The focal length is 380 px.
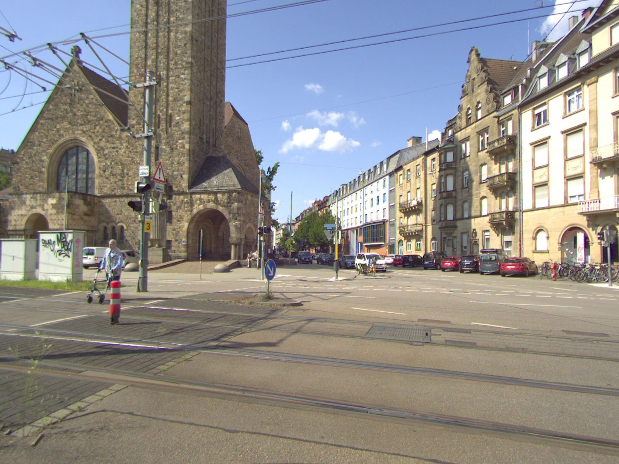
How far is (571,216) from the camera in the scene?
3169 centimetres

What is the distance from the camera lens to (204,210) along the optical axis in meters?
37.1

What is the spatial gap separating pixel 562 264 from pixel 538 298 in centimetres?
1794

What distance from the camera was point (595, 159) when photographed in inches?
1138

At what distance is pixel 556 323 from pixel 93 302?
35.2 feet

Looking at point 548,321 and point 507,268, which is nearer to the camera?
point 548,321

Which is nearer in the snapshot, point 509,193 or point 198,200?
point 198,200

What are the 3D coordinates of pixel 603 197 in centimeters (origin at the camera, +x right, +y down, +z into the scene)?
(2146, -245, 2879)

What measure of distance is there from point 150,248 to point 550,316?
109 feet

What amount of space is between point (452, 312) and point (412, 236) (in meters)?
51.1

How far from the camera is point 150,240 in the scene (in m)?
35.7

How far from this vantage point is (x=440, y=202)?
5042 centimetres

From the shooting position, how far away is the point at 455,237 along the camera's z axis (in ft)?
158

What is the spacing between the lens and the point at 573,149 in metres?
31.9

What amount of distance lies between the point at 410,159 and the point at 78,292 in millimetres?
55043

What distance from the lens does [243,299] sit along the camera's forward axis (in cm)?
1045

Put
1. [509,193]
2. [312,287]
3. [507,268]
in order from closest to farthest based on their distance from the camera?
[312,287] → [507,268] → [509,193]

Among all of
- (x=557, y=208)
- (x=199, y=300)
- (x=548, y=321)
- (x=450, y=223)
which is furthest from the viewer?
(x=450, y=223)

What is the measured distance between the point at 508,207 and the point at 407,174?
2466 centimetres

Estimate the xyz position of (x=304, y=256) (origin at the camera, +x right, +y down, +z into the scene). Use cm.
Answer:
(-80, 351, 5556)

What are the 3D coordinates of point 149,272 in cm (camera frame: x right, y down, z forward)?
(-1106, 265, 2586)

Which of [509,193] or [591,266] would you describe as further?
[509,193]

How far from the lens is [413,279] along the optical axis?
72.3 ft
